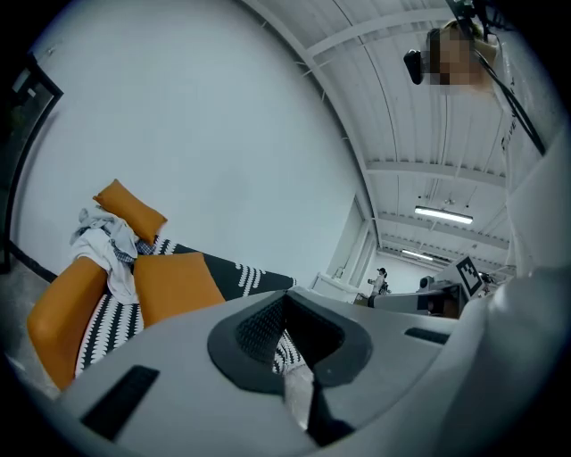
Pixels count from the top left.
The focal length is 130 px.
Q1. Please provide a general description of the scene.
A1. The photo is a tilted, wide-angle view of an indoor space with a plain pale wall and a white ceiling with beams and lights. A seat with patterned fabric, cushions and a crumpled cloth stands against the wall, while a pale surface with a dark-rimmed opening fills the foreground. A person with a pixelated face is partly visible at the upper right.

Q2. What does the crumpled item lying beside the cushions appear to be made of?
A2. It appears to be fabric.

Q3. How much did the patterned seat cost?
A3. The photo does not show its price.

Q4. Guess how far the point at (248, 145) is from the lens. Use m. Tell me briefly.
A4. The depth is 0.86m.

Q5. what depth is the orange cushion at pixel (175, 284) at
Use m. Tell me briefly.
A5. The depth is 0.42m.

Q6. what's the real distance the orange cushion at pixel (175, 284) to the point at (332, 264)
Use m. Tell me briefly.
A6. Straight line: 2.57m.

